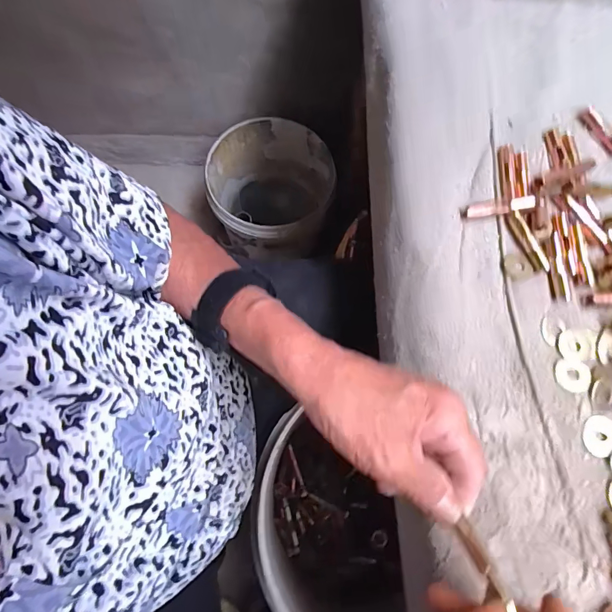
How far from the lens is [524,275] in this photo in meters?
0.288

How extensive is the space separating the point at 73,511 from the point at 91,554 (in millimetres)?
35

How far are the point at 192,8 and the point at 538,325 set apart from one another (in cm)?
65.4

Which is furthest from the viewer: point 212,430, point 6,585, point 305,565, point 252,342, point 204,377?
point 305,565

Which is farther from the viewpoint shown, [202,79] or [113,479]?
[202,79]

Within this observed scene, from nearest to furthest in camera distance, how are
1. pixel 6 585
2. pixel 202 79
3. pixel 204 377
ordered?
pixel 6 585 → pixel 204 377 → pixel 202 79

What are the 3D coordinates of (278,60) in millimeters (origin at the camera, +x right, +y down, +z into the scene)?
(-46, -413, 671)

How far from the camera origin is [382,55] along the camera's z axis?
375mm

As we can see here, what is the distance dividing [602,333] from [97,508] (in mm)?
326

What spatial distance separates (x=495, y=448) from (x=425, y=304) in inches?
4.05

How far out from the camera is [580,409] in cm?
25.6

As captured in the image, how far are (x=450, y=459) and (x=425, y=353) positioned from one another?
7.7cm

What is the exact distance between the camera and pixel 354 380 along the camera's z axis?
21.0 cm

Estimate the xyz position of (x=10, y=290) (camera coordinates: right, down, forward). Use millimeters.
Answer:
(-118, -6, 159)

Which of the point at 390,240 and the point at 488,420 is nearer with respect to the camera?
the point at 488,420

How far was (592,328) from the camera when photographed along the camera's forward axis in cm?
27.9

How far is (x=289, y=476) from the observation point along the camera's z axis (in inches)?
20.59

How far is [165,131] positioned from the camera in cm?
82.4

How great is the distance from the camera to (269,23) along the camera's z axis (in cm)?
62.4

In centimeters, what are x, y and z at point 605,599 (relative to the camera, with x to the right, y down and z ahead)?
(16.8, 16.5, 22.4)

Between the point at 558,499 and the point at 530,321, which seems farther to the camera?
the point at 530,321

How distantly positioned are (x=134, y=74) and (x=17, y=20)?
17.7 cm

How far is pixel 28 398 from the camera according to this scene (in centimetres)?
16.4
